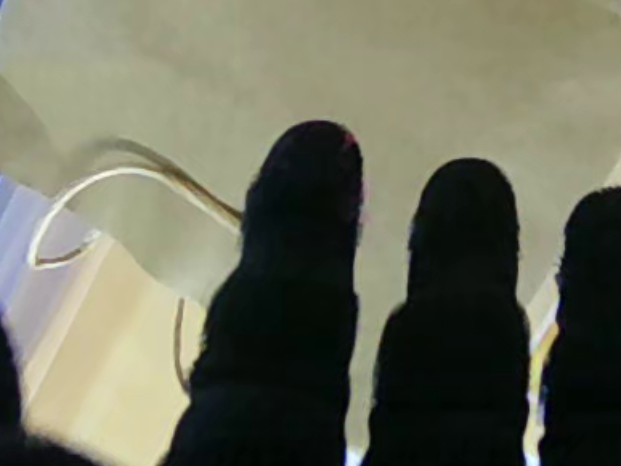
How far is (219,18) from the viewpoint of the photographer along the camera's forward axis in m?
0.269

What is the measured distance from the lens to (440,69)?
0.783 ft

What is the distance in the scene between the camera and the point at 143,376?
31.30 inches

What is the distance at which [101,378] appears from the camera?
81.0 cm

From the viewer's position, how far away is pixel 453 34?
0.236 m

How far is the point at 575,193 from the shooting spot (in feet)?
0.744

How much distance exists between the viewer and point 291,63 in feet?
0.849

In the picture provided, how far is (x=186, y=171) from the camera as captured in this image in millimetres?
281

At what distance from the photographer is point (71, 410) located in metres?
0.825
